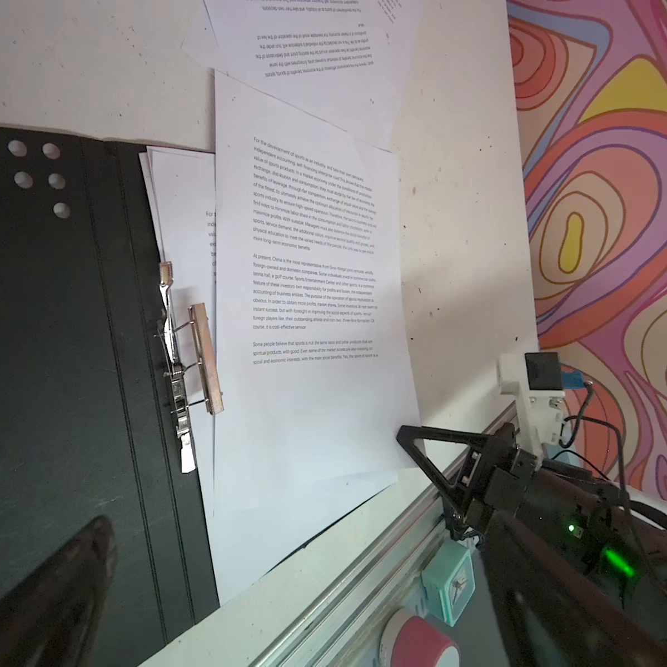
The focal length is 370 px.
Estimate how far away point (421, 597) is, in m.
0.43
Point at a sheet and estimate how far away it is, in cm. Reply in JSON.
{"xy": [310, 351], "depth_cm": 32.8}
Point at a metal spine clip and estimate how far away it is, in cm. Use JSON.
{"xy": [199, 320], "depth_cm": 24.1}
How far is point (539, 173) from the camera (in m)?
0.64
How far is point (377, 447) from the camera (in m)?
0.39
